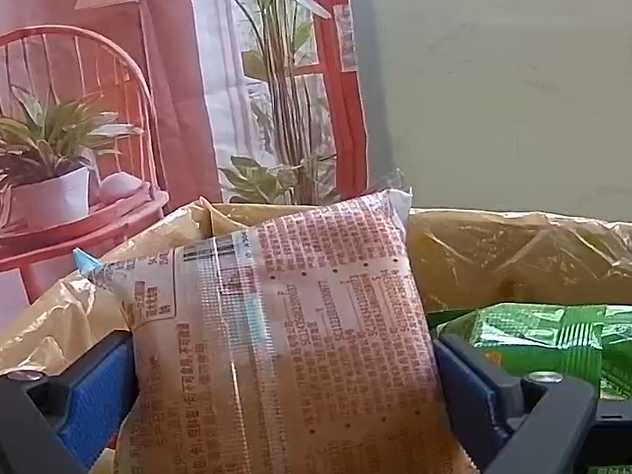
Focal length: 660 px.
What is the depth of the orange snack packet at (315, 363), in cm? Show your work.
True size ≈ 5.8 cm
Endpoints: (136, 359), (434, 366)
Size in the image = √((434 − 136)² + (366 − 359)²) = 298 px
Depth = focal length × true size / size in the image = 660 × 5.8 / 298 = 12.8 cm
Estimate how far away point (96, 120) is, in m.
1.094
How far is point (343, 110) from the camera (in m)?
1.430
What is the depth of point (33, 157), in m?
1.039
